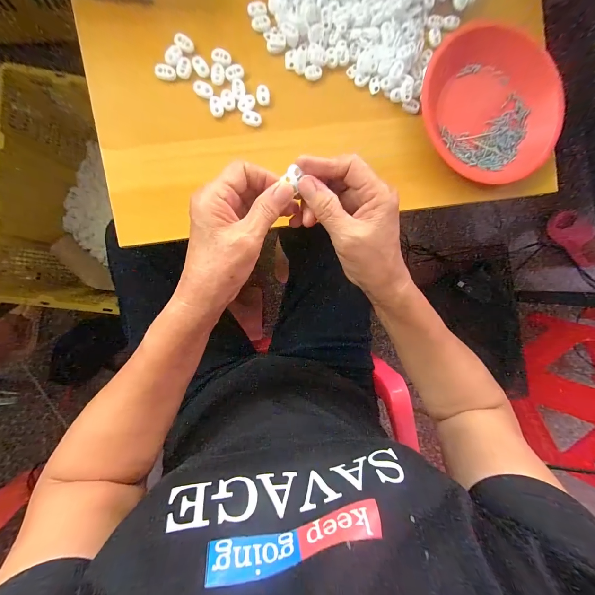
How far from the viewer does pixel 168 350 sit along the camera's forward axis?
0.763ft

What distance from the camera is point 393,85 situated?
1.127 ft

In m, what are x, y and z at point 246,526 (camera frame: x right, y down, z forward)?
(-0.033, 0.147, 0.176)

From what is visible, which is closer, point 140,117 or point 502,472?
point 502,472

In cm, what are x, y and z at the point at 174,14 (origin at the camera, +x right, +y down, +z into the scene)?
(-14.4, -33.0, 31.9)

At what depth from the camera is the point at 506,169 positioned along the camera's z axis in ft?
1.21

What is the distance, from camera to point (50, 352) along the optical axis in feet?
2.65

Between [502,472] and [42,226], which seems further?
[42,226]

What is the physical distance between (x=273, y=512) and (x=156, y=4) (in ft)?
1.71

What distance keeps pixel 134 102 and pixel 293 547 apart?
436mm

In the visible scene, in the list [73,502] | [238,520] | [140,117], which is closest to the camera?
[238,520]

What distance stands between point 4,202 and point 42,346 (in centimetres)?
41.5

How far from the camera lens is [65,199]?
2.277 ft

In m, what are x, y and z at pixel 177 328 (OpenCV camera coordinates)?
(-0.099, 0.025, 0.225)

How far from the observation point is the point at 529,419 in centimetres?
78.1

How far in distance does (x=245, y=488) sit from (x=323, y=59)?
1.493 feet

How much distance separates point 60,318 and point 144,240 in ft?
2.29

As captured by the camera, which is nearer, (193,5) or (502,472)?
(502,472)

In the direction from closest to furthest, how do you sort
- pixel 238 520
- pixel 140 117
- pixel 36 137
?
pixel 238 520 → pixel 140 117 → pixel 36 137

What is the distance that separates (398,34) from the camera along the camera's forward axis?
333mm

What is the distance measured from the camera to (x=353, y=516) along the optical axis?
0.573 feet

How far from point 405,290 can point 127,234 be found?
0.32 meters

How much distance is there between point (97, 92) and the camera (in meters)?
0.30
